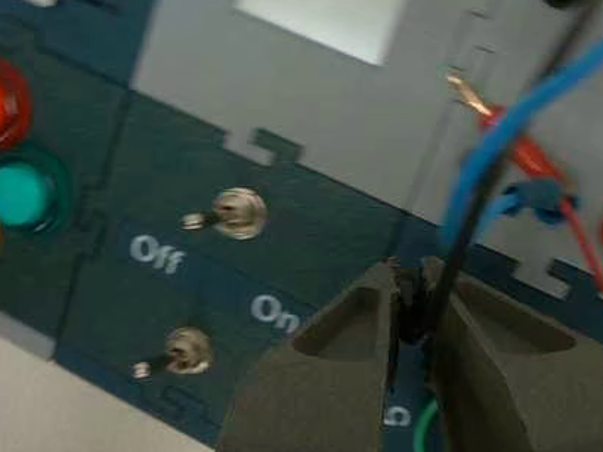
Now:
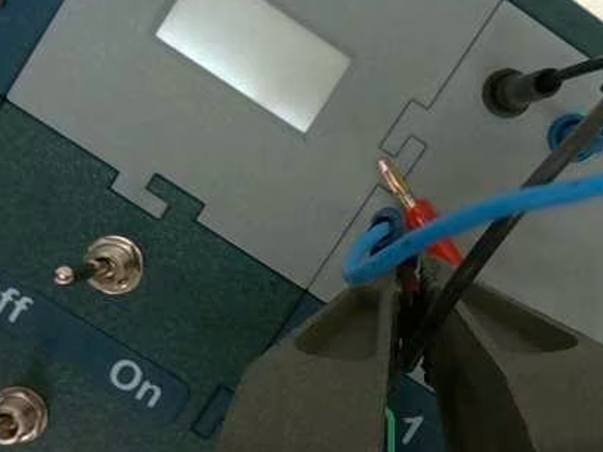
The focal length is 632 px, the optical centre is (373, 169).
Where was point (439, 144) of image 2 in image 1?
[505, 49]
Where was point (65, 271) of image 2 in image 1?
[192, 218]
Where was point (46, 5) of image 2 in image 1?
[144, 3]
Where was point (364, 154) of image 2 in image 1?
[434, 73]
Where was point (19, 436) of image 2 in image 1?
[192, 367]
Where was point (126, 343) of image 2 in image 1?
[261, 280]
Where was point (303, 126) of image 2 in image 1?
[375, 59]
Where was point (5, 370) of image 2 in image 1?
[174, 314]
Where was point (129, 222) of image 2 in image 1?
[245, 174]
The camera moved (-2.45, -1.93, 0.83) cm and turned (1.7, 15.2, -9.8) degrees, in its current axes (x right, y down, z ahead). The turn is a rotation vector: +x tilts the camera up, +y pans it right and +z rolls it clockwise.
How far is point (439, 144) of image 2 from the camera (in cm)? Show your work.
Same point in image 1: (505, 49)
Lens distortion: small
With the camera's turn undone = (505, 49) rotated by (-1.7, -15.2, 9.8) degrees = (352, 80)
Parallax in x = 352 - 439 = -87 px
Pixels from centre = 352 - 373 = -21 px
Depth = (focal length * move right - pixels from centre * move ahead) / parallax = (632 * (-2.45) - (-21) * 0.83) / (-87) = (-1548.4 - (-17.43)) / (-87) = -1530.97 / (-87) = 17.6 cm
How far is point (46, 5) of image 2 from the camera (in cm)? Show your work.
Same point in image 1: (144, 3)
Lens distortion: small
With the camera's turn undone = (144, 3) rotated by (-1.7, -15.2, 9.8) degrees = (-30, -56)
Parallax in x = -30 - 46 = -76 px
Pixels from centre = -30 - 373 = -403 px
Depth = (focal length * move right - pixels from centre * move ahead) / parallax = (632 * (-2.45) - (-403) * 0.83) / (-76) = (-1548.4 - (-334.49)) / (-76) = -1213.91 / (-76) = 16.0 cm
